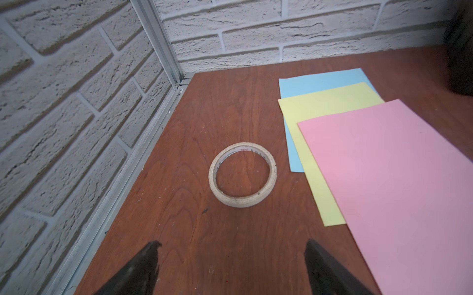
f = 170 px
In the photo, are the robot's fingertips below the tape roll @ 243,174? Yes.
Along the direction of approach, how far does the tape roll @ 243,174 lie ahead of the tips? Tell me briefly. 134 mm in the pointing direction.
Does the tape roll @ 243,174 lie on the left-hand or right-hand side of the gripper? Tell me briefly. Pretty sure it's right.
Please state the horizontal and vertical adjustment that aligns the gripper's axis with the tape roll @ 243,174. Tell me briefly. Go 15 mm to the right and 45 mm down.
